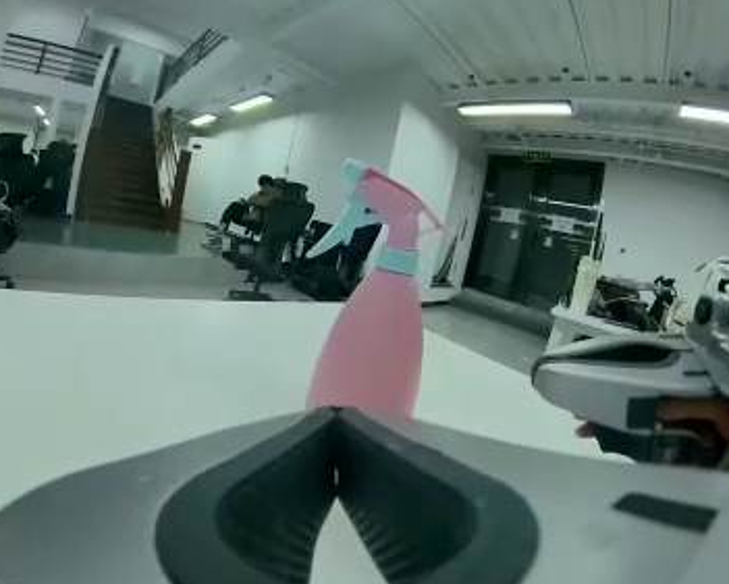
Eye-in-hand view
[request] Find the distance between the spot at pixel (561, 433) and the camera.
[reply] The depth is 33.8 cm.
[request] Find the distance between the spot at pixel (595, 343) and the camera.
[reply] The depth is 20.8 cm.
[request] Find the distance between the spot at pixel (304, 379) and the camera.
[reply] The depth is 33.7 cm.
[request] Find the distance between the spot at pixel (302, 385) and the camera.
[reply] The depth is 32.5 cm.
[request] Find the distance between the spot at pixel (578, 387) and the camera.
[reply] The depth is 18.3 cm.
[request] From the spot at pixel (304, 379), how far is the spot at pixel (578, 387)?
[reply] Roughly 25.6 cm.
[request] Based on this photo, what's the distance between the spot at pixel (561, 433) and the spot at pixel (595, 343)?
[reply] About 19.6 cm.
